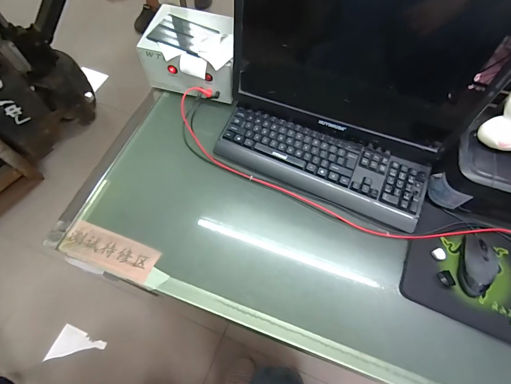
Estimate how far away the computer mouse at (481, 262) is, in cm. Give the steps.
Opposite edges: (477, 234), (477, 297)
Physical span ≈ 11.7 cm
Span in pixels = 297 - 234 = 63 px
Focal length ≈ 300 px
Distance from the camera = focal length × physical span / span in pixels = 300 × 11.7 / 63 = 55.7 cm
